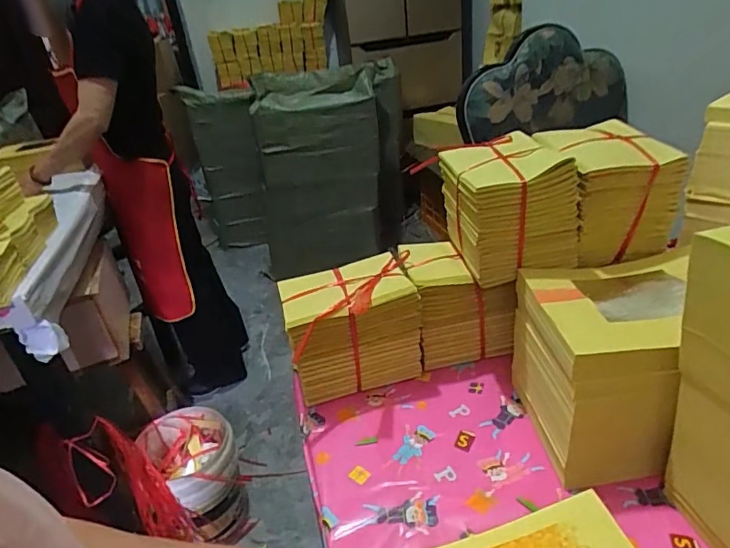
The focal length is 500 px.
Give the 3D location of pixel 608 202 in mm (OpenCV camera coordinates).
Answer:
(275, -80, 565)

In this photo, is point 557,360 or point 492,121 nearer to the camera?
point 557,360

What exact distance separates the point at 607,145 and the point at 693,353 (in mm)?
268

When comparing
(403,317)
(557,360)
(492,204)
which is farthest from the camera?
(403,317)

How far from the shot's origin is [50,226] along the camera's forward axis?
1082 mm

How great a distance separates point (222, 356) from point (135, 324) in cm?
54.7

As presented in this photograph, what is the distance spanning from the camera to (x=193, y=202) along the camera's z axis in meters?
1.88

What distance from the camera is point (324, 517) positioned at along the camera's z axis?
20.36 inches

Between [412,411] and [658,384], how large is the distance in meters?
0.28

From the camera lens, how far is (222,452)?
4.119 ft

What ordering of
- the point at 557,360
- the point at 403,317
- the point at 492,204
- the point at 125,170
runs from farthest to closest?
1. the point at 125,170
2. the point at 403,317
3. the point at 492,204
4. the point at 557,360

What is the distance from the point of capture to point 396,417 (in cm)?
61.6

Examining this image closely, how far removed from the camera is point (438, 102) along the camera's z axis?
2.75m

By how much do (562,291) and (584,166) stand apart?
0.14m

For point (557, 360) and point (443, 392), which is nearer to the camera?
point (557, 360)

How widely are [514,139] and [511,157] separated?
0.121 ft

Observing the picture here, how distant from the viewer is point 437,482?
0.53m

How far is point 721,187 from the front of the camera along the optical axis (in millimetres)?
606

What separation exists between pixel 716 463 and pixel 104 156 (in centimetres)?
152.6

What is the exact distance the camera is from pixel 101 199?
1.51 meters

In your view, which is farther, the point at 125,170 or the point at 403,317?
the point at 125,170

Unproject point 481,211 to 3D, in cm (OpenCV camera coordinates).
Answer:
(12.7, -6.8, 54.8)

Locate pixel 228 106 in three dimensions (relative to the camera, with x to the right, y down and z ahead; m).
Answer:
(-0.683, -0.840, 2.517)
